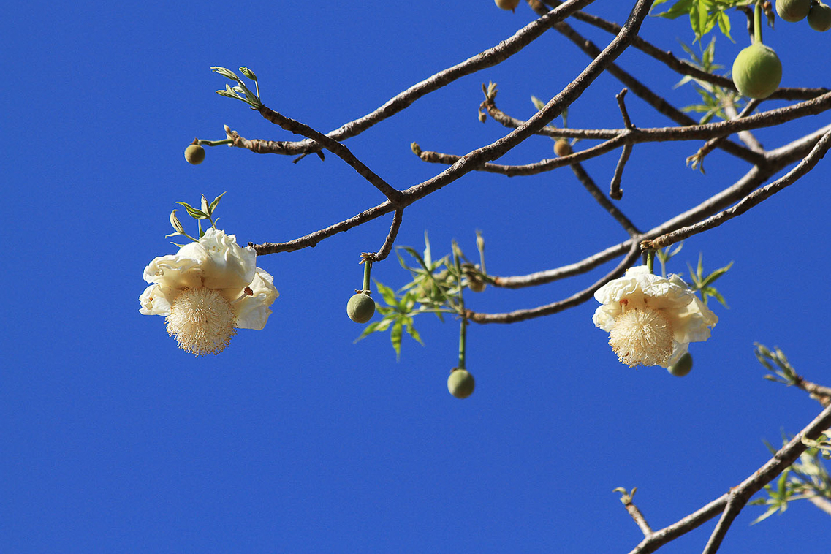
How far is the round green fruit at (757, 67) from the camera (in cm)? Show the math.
Edge pixels: (757, 42), (757, 98)
Actual span ≈ 5.8 cm
Span in pixels = 98 - 42 = 56 px
Focal length ≈ 2870 px
Distance from the camera = focal length · actual span / span in pixels = 2870 · 5.8 / 56 = 297.2 cm
